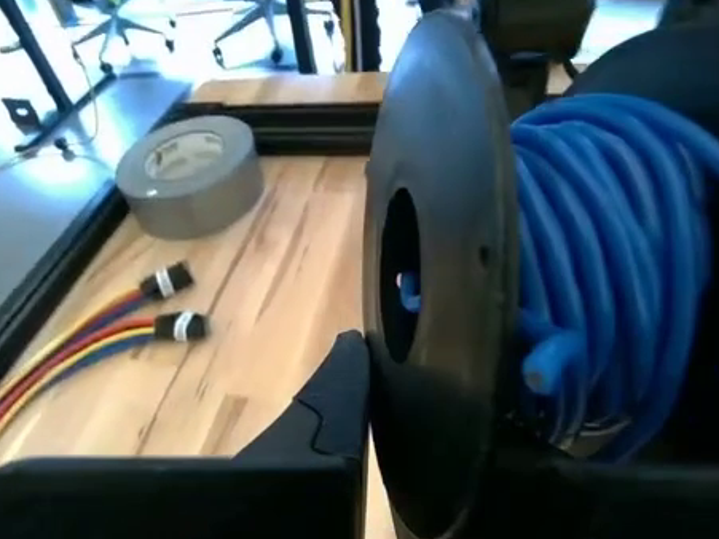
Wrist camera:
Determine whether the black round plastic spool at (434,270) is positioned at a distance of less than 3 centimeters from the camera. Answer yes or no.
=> no
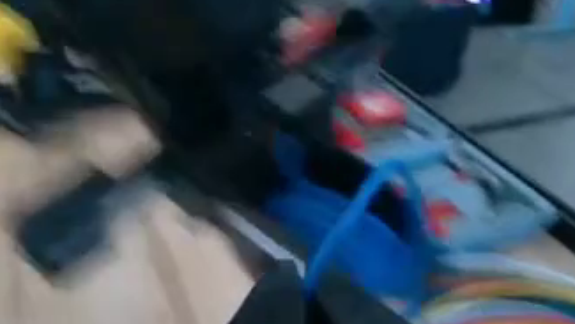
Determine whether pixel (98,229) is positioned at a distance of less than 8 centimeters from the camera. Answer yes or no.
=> no
